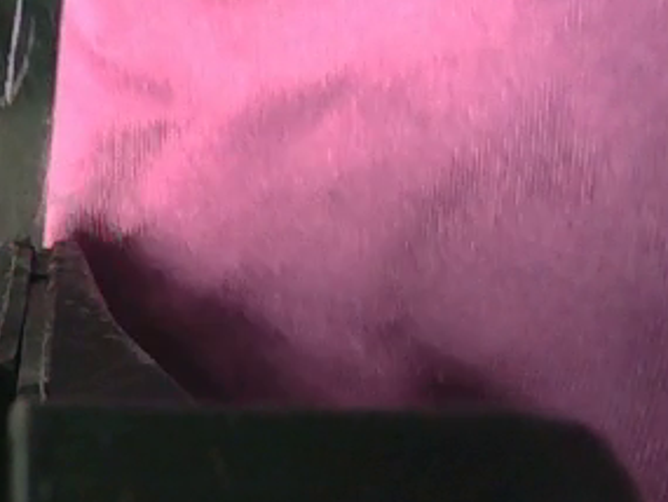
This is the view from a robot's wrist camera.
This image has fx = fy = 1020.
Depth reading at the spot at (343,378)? 0.129 meters
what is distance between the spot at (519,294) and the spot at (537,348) 0.005 meters
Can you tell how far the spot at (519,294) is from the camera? 0.108 meters
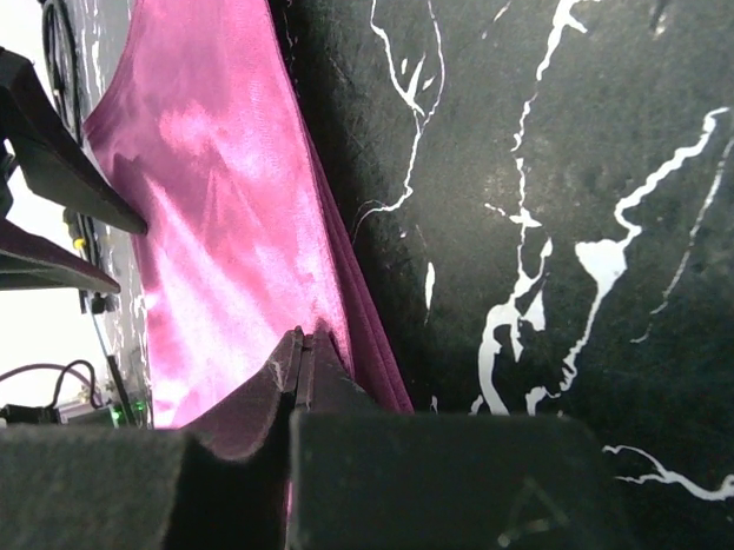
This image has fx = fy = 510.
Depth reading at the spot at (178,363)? 0.291 meters
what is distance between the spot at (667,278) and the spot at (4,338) 0.902 meters
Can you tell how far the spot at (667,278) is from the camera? 0.072 meters
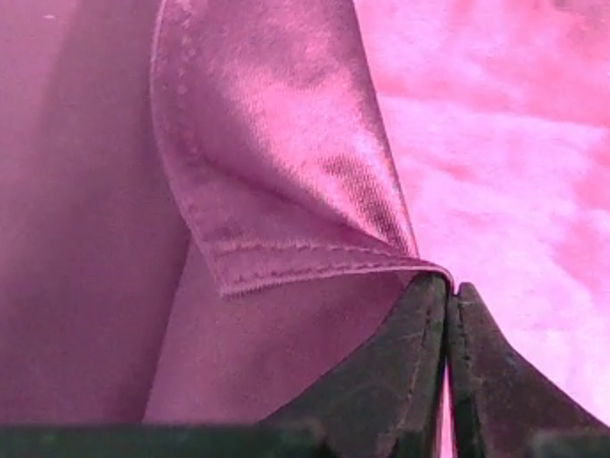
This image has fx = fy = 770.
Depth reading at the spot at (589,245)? 0.209 meters
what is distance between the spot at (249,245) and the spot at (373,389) 0.097 meters
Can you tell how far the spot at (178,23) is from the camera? 0.176 meters
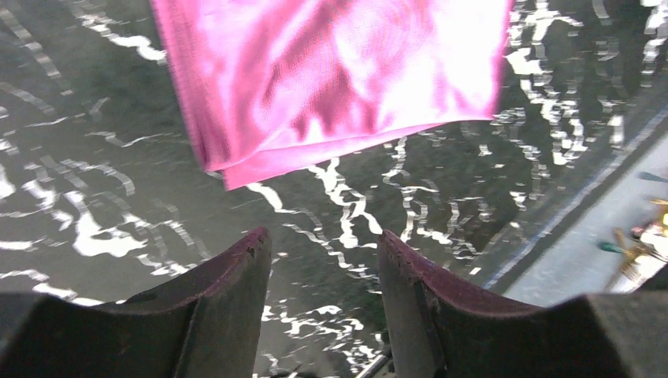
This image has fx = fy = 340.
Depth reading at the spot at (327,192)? 0.283 meters
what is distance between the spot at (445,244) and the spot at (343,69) 0.241 meters
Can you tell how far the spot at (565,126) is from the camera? 0.369 meters
